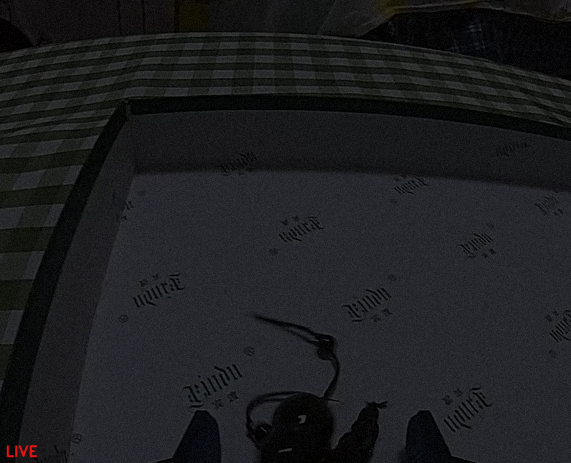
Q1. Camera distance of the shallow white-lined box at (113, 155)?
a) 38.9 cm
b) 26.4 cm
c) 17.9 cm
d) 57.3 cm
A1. c

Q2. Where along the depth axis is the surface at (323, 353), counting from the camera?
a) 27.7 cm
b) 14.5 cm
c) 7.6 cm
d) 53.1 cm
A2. b

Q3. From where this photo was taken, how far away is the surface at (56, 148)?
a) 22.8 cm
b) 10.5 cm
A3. a

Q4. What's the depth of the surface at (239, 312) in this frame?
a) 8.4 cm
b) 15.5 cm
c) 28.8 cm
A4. b

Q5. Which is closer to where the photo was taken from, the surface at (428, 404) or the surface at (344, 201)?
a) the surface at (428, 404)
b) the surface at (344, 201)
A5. a

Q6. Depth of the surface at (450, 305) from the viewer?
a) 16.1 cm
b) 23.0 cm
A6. a

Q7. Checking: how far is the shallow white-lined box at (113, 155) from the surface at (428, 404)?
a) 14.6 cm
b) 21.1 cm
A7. a

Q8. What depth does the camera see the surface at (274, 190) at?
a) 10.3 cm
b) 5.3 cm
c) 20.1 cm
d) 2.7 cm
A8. c

